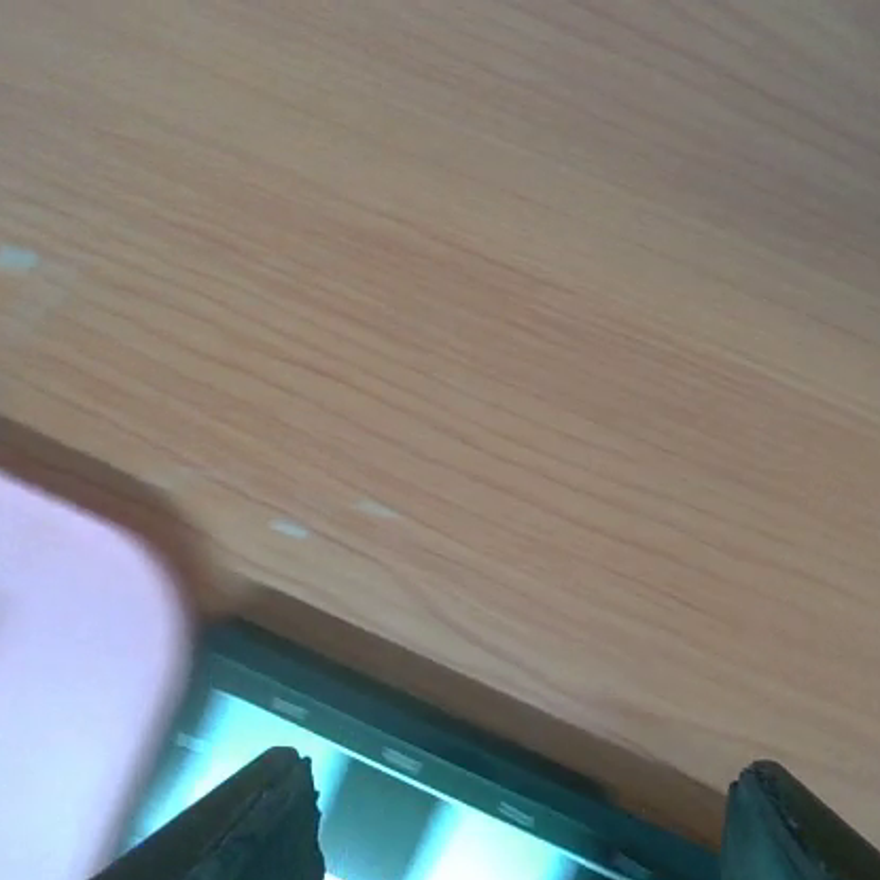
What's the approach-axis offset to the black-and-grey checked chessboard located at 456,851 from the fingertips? 8.0 centimeters
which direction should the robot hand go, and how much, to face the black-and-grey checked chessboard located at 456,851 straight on 1.8 centimeters to the left and 9.8 centimeters down
